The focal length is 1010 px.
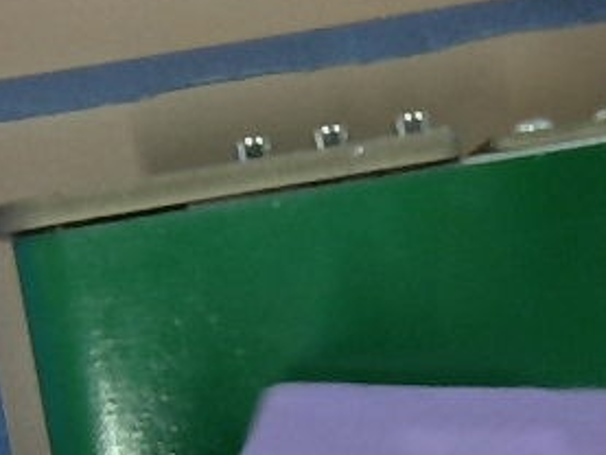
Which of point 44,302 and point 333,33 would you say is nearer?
point 44,302

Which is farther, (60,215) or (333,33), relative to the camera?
(333,33)

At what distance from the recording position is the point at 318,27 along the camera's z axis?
243mm

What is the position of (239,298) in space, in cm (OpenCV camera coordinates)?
(-1.1, 1.2, 17.3)

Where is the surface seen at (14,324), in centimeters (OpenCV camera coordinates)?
(-6.8, 2.3, 24.2)

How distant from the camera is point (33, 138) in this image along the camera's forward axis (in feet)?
0.80

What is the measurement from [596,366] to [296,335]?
52 millimetres

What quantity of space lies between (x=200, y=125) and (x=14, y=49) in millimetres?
46

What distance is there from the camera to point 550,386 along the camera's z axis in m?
0.17

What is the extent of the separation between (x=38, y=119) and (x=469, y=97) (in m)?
0.10

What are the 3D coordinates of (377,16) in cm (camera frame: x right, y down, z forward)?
(1.8, -4.9, 24.3)

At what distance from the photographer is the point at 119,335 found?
173 mm

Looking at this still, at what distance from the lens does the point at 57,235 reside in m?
0.17

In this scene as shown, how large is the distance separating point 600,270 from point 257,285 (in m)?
0.06

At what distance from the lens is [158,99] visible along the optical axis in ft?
0.80

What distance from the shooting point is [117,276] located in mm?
174

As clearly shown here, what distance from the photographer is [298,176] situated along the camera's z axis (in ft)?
0.57

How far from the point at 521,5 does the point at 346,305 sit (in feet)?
0.34

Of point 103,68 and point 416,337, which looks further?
point 103,68

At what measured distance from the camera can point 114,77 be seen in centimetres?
24.4

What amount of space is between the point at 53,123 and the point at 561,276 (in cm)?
12.9
